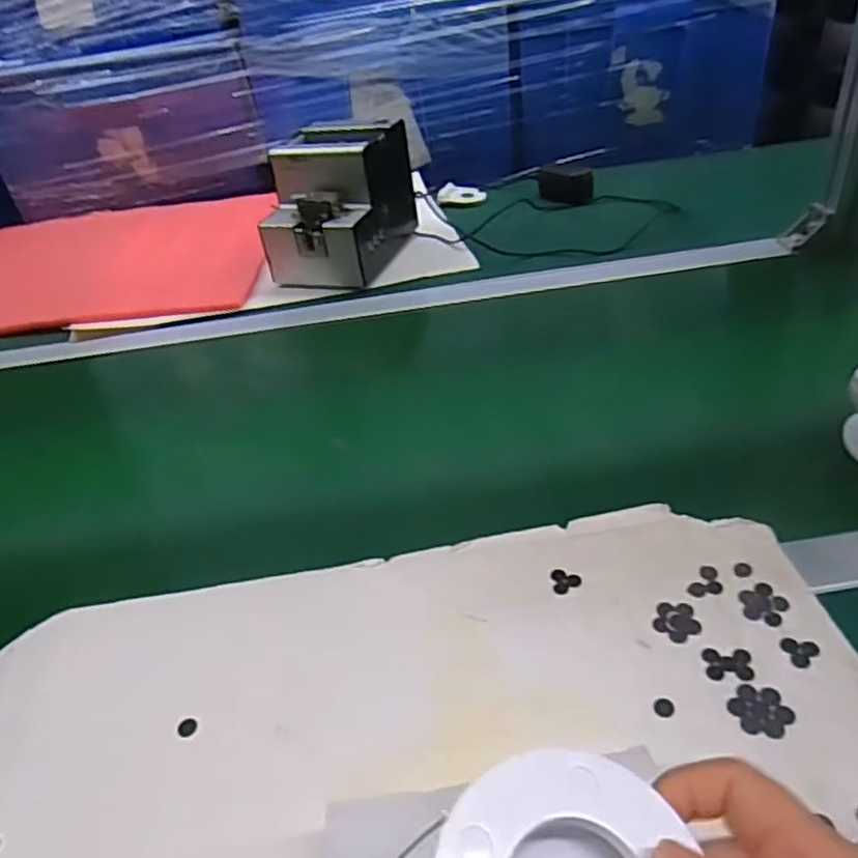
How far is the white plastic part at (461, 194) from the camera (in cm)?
103.3
